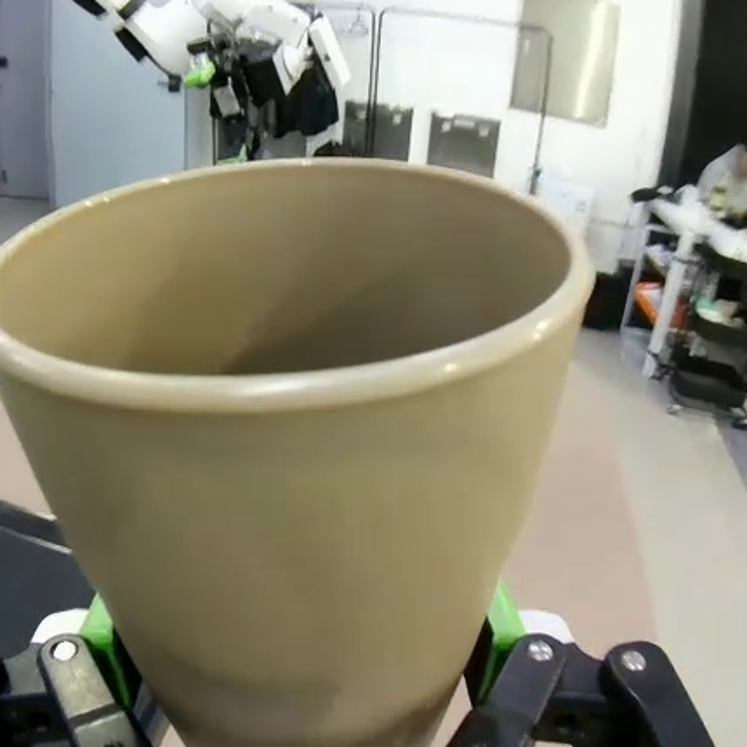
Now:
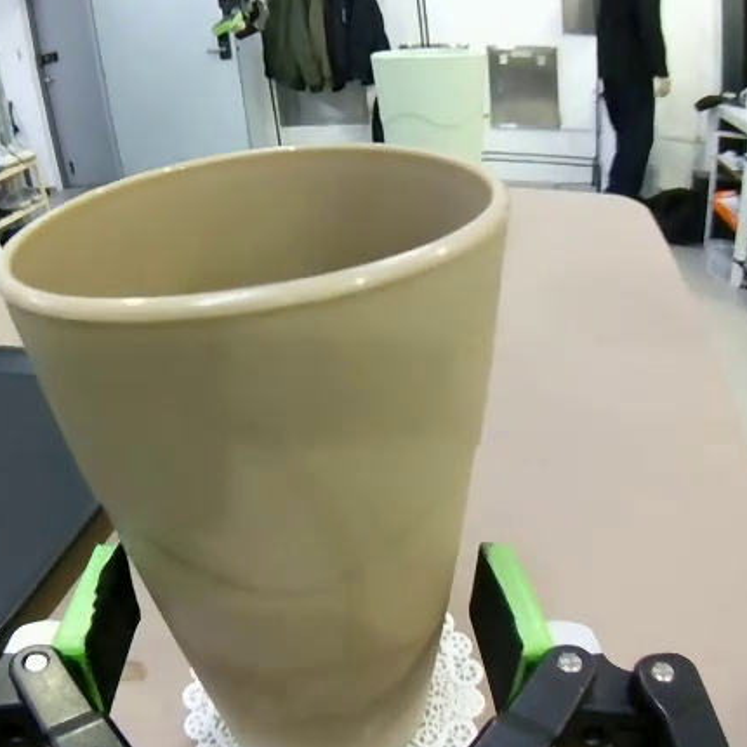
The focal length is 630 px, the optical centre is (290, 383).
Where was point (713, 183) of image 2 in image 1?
[637, 273]
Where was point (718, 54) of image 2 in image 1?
[659, 148]
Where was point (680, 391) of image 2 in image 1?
[609, 610]
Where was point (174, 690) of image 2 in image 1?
out of view
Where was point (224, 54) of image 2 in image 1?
[173, 87]
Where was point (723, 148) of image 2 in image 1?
[652, 241]
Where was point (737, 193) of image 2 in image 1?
[660, 287]
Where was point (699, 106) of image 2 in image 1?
[633, 197]
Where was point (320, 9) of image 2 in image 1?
hidden
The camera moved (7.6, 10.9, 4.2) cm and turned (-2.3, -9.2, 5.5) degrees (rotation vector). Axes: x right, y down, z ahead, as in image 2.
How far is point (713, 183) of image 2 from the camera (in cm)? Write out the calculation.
Match in image 1: (637, 273)
Lens distortion: too large to triangulate
Depth by eye ≈ 236.3 cm
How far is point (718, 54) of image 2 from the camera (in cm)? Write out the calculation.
Match in image 1: (659, 148)
Lens distortion: too large to triangulate
Depth by eye ≈ 272.7 cm
